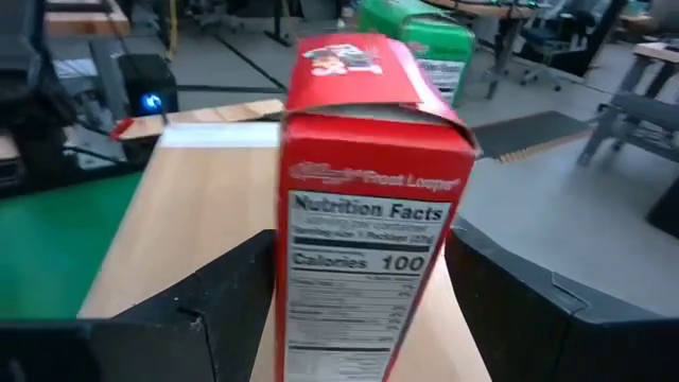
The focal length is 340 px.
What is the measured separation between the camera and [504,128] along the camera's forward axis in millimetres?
2809

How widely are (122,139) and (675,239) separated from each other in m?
2.51

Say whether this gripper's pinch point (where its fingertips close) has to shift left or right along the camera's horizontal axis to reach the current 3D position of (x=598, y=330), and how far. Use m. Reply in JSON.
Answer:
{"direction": "right", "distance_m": 0.031}

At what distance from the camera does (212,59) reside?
3533 mm

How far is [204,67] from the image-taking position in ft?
10.92

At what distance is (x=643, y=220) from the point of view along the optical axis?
1938 millimetres

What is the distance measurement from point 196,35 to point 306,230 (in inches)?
191.45

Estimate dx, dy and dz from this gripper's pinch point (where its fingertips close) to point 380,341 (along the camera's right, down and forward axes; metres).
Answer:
(0.003, 0.030, 0.000)

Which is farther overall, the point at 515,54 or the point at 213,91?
the point at 515,54

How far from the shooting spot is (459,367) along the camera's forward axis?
151mm

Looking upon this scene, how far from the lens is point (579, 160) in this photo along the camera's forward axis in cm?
247.4

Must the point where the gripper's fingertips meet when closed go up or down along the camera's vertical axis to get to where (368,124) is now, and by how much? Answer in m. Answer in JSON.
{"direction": "up", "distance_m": 0.032}

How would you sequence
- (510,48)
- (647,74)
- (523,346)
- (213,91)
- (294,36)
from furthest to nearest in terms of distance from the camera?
(294,36)
(510,48)
(213,91)
(647,74)
(523,346)

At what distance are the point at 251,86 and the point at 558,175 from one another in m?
2.49

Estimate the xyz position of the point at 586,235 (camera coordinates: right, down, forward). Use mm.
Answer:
(1306, 240, 1786)

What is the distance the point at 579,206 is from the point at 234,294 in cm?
240.3

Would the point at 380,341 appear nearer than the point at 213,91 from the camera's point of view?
Yes

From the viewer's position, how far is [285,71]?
3424mm

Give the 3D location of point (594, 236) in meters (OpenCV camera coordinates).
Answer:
(1.349, 0.245, 1.784)

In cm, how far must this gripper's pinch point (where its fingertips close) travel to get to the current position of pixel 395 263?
2.0

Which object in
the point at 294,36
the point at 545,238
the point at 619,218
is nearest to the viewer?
the point at 545,238

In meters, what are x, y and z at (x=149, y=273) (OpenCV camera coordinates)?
(-0.099, 0.044, 0.181)

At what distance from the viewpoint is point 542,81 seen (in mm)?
4024

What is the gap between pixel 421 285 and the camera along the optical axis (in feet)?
0.31

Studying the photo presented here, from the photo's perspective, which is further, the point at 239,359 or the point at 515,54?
the point at 515,54

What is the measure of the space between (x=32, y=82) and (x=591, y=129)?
3639 millimetres

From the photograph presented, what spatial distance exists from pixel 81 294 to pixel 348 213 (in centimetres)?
36.3
